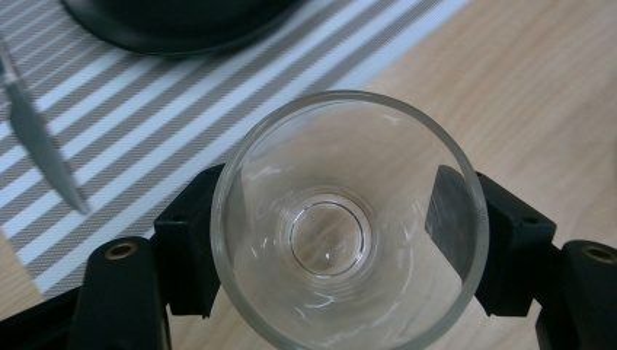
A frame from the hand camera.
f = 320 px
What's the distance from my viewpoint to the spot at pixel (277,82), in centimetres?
Roughly 23.3 centimetres from the viewpoint.
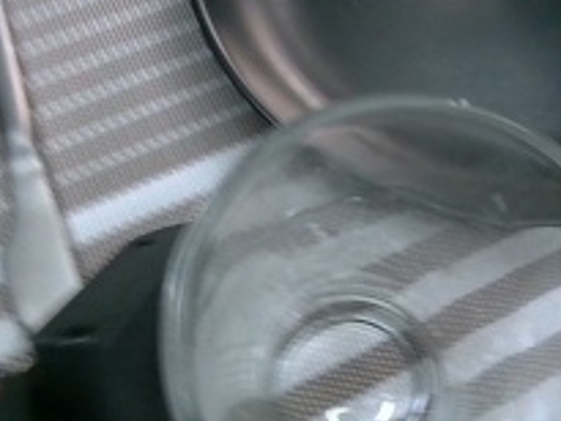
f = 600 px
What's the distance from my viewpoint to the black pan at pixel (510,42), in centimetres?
Roughly 20.6 centimetres from the viewpoint.
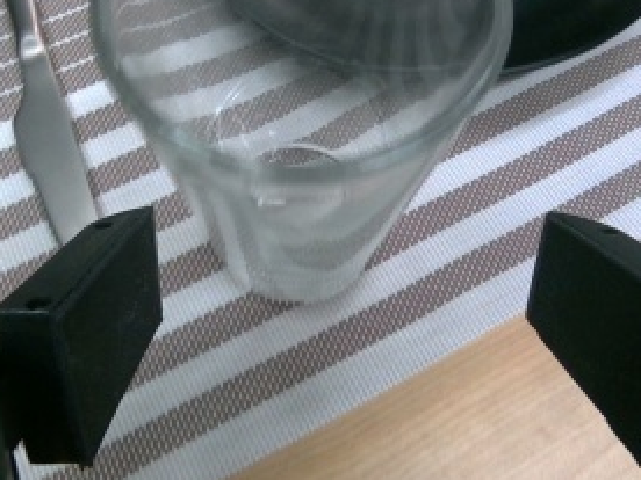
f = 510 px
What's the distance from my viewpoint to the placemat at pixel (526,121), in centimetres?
Roughly 19.4 centimetres from the viewpoint.
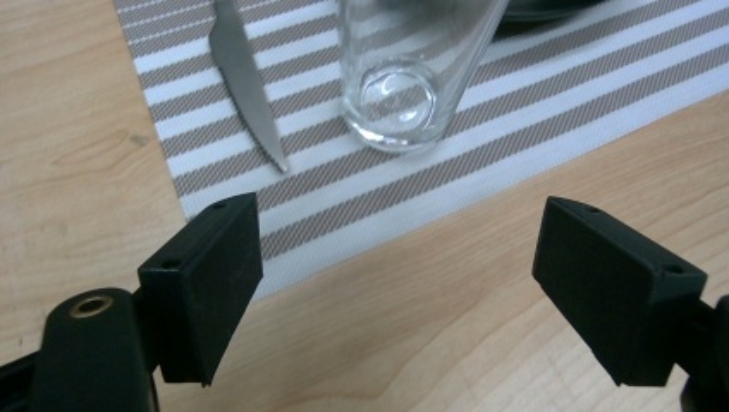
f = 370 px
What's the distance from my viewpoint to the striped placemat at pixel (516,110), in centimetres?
Roughly 20.1 centimetres from the viewpoint.
